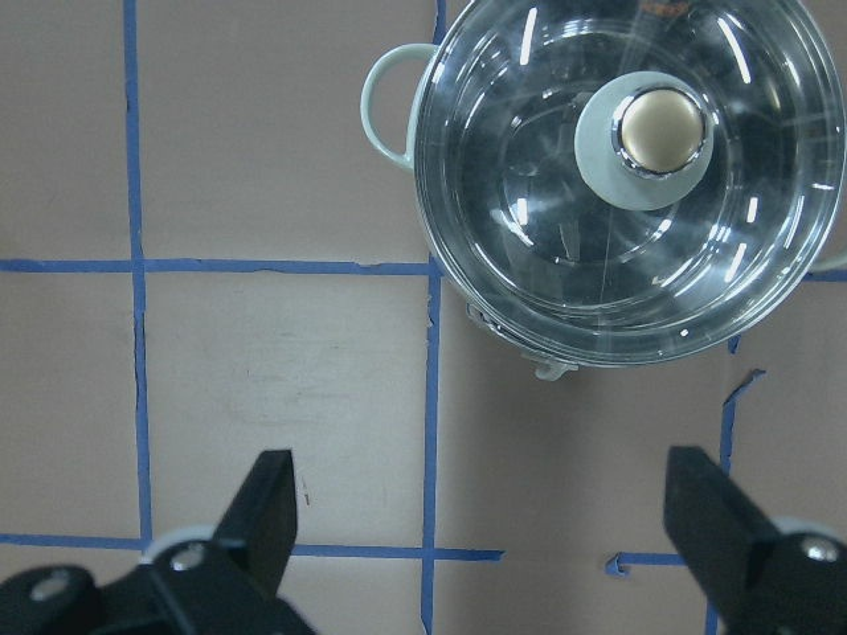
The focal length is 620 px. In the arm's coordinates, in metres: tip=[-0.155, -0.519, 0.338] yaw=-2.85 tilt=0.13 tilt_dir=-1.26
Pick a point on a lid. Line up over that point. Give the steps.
Lid: at (630, 159)
Where the gripper would land: (460, 329)
Error right in the image: about 0.077 m
Error up in the image: about 0.099 m
Image right, in the arm's axes = (cos(yaw), sin(yaw)) = (cos(-2.85), sin(-2.85)) = (-0.958, -0.287)
Image up, in the arm's axes = (-sin(yaw), cos(yaw)) = (0.287, -0.958)
Move = error right * image right + error up * image up = 0.077 * (-0.958, -0.287) + 0.099 * (0.287, -0.958) = (-0.045, -0.117) m
Target = tip + move = (-0.155, -0.519) + (-0.045, -0.117) = (-0.200, -0.636) m
Length of the move = sqrt((-0.045)^2 + (-0.117)^2) = 0.125 m
Lined up before the move (within 0.02 m)? 0.125 >= 0.02, so no
